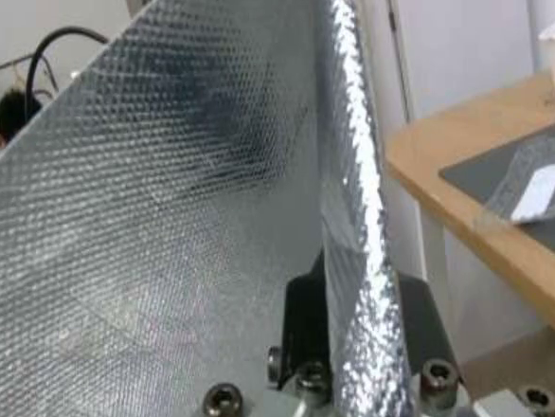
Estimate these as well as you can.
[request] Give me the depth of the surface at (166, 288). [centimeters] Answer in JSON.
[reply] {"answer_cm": 17.4}
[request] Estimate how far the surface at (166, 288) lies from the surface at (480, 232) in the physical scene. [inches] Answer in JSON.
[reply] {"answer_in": 14.1}
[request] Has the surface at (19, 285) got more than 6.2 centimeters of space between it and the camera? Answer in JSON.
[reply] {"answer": true}
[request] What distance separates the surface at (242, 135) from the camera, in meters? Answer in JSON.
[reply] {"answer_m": 0.171}
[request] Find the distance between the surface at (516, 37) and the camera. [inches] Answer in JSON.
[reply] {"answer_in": 51.3}
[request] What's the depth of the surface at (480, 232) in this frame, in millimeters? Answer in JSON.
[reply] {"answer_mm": 438}
